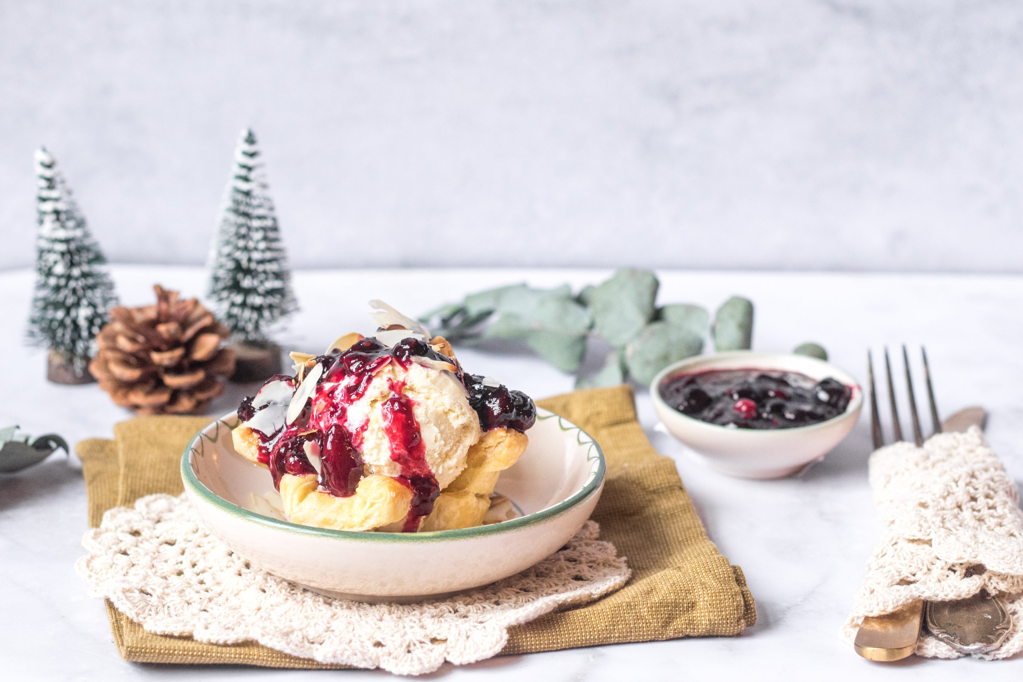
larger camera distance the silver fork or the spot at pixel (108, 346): The spot at pixel (108, 346).
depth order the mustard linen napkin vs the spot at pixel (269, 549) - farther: The mustard linen napkin.
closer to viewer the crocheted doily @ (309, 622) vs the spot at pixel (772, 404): The crocheted doily @ (309, 622).
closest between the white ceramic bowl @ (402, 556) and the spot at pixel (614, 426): The white ceramic bowl @ (402, 556).
